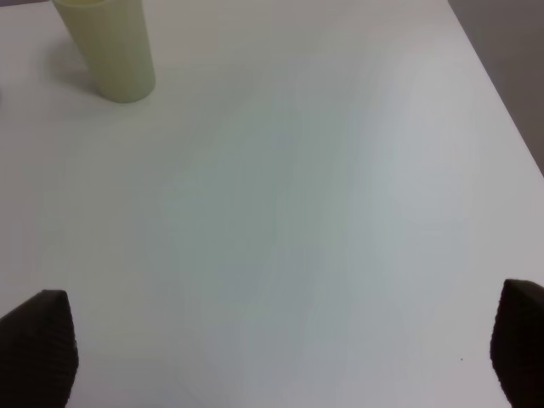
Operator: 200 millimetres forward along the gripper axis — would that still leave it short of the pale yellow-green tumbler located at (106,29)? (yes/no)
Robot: yes
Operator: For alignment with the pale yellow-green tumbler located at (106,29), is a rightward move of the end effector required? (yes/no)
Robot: no
